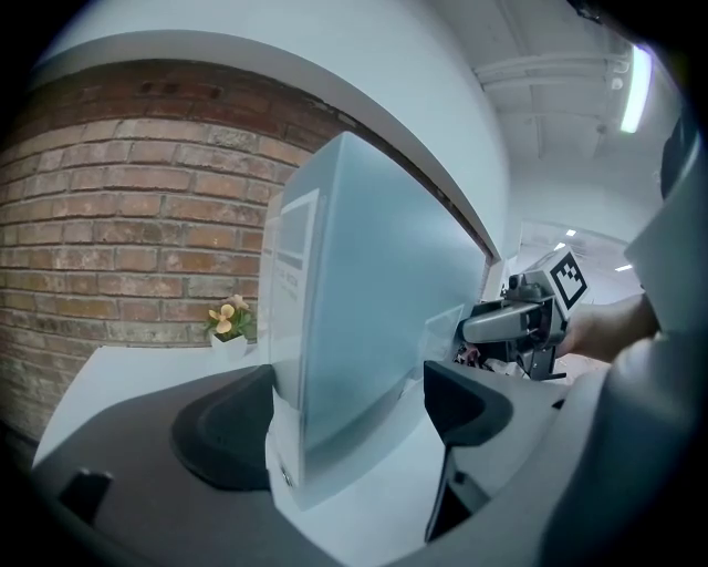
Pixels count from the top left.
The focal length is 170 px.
The spot at pixel <217, 218> farther than the spot at pixel <495, 379> by? Spell it out.
twenty-five centimetres
The spot at pixel <202, 350> farther than the spot at pixel <337, 177> by? Spell it out.
twenty-eight centimetres
The spot at pixel <239, 167> farther than the spot at pixel <440, 394> by? Spell it out.
twenty-three centimetres
Determine the distance from the spot at pixel <227, 330> to the spot at pixel <202, 350>. Spell it out.
fourteen centimetres
